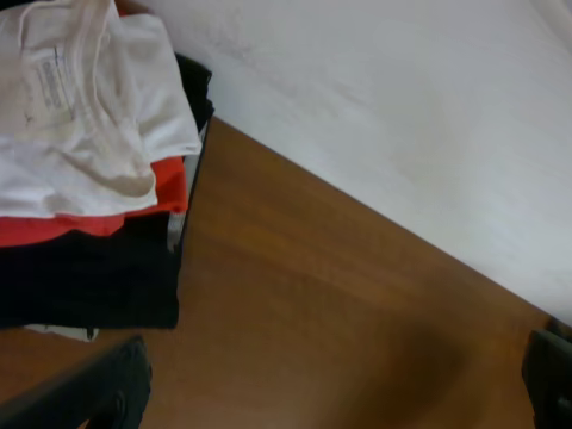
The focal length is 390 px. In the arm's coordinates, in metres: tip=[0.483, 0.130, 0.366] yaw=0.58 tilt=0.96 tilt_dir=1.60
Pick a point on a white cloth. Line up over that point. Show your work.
White cloth: at (74, 113)
Where the gripper would land: (111, 344)
Offset right in the picture ≈ -0.072 m
Offset up in the picture ≈ 0.166 m
Picture right, in the arm's axes = (cos(yaw), sin(yaw)) = (cos(0.58), sin(0.58)) = (0.836, 0.548)
Picture up, in the arm's axes = (-sin(yaw), cos(yaw)) = (-0.548, 0.836)
Move = offset right × picture right + offset up × picture up = -0.072 × (0.836, 0.548) + 0.166 × (-0.548, 0.836) = (-0.151, 0.099) m
Target = tip + move = (0.483, 0.130) + (-0.151, 0.099) = (0.332, 0.229) m
Distance to move = √((-0.151)² + 0.099²) = 0.181 m
Lined up before the move (within 0.02 m)? 0.181 ≥ 0.02, so no
